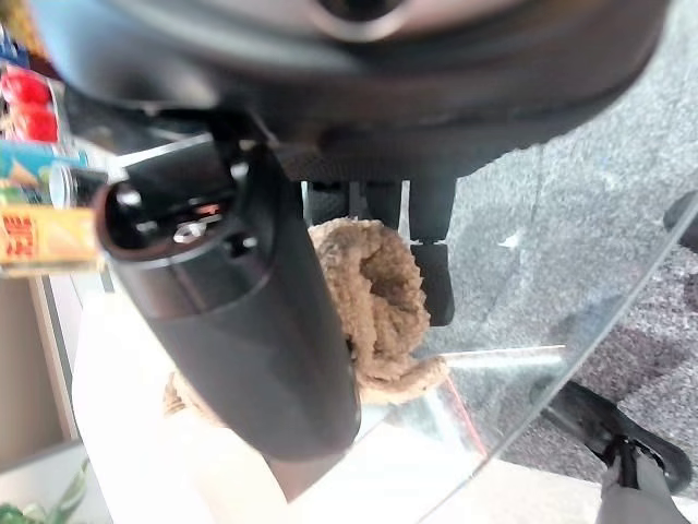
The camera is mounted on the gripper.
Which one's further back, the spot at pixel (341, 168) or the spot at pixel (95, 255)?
the spot at pixel (95, 255)
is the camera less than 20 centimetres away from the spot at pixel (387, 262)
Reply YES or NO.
YES
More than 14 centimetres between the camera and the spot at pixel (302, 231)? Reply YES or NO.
NO
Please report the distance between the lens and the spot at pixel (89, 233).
44.9 centimetres
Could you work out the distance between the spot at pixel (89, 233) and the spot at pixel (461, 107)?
54.6 centimetres
